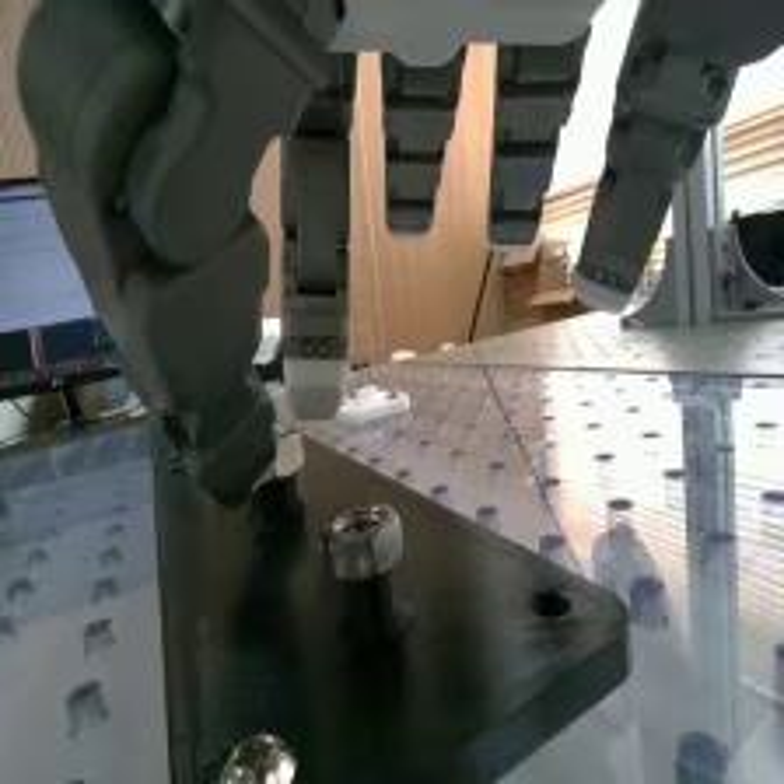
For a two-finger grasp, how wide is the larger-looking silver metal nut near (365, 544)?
1.2 centimeters.
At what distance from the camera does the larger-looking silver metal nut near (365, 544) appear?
7.9 centimeters.
